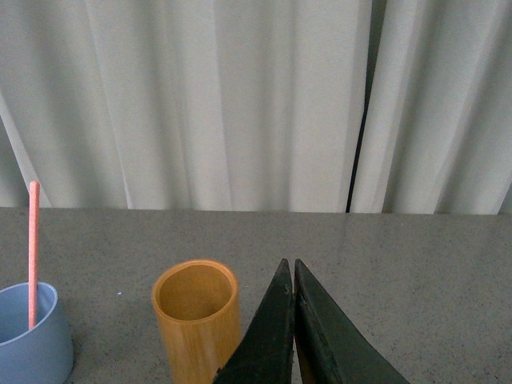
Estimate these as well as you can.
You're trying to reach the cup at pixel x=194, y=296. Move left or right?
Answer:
left
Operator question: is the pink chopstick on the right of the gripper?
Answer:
no
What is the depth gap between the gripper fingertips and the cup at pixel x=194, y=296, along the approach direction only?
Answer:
about 16 centimetres
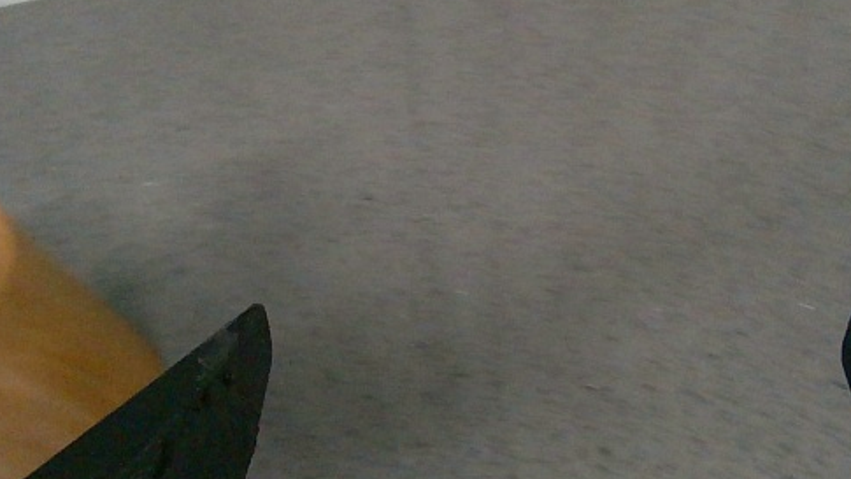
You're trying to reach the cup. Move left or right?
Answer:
left
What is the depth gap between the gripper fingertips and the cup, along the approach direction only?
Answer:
about 9 centimetres
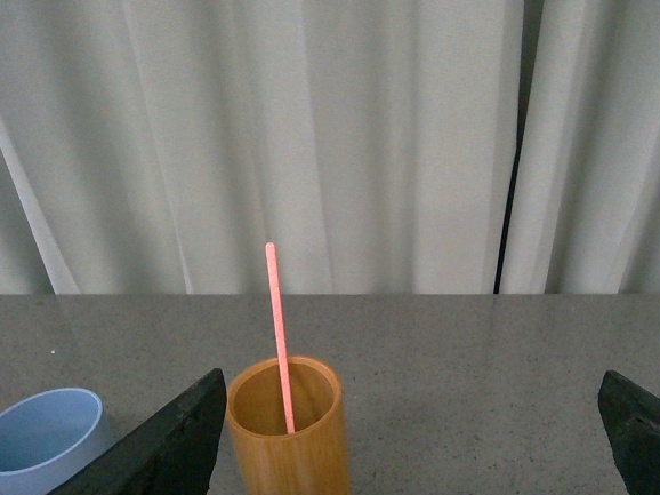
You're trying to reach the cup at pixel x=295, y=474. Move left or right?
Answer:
left
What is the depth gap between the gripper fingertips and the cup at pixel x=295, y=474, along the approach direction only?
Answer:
about 11 centimetres
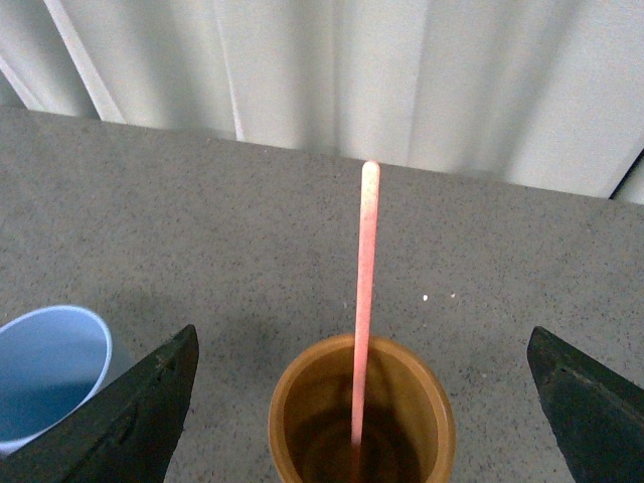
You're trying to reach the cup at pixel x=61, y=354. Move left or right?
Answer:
left
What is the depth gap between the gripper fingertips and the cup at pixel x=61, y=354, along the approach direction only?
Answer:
about 11 centimetres
